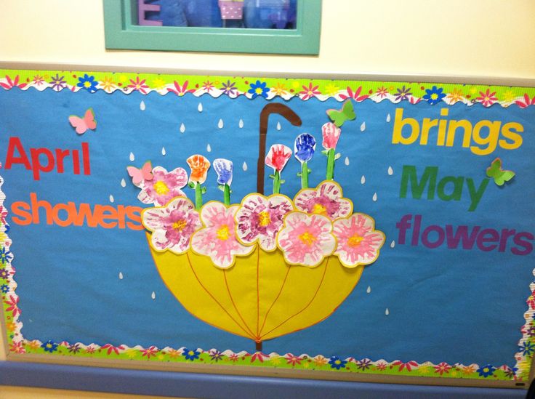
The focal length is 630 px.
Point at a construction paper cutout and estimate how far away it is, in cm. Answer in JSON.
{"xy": [219, 235], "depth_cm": 256.3}
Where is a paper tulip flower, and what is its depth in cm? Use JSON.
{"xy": [304, 155], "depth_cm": 247.2}
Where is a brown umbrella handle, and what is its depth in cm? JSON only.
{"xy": [264, 135], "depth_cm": 246.5}
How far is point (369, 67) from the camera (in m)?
2.408
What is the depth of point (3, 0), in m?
2.429
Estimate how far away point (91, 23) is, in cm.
242.7
